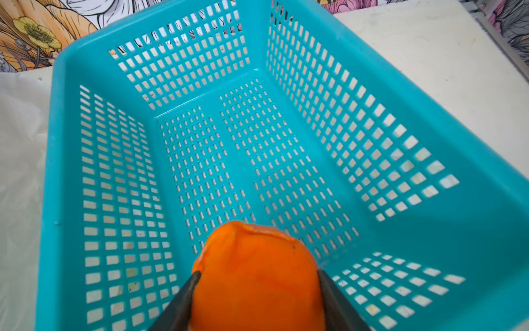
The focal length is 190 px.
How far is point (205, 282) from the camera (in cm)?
7.5
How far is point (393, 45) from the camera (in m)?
0.287
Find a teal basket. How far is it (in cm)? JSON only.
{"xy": [286, 71], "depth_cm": 24.5}
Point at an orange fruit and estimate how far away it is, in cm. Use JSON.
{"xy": [257, 275], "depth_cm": 7.5}
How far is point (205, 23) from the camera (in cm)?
24.4
